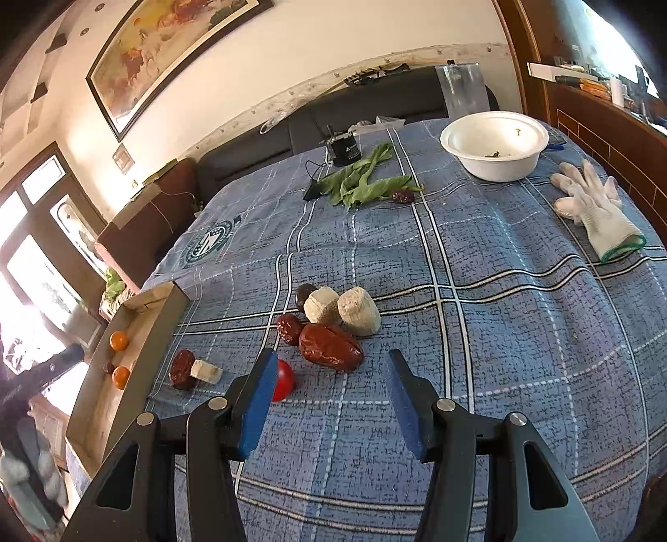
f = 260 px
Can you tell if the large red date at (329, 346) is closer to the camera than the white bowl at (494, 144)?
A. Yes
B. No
A
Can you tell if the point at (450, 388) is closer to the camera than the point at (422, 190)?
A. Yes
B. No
A
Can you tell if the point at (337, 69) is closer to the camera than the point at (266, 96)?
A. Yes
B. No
A
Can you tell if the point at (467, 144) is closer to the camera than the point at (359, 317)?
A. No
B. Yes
A
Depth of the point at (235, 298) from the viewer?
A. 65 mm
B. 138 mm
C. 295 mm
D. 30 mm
C
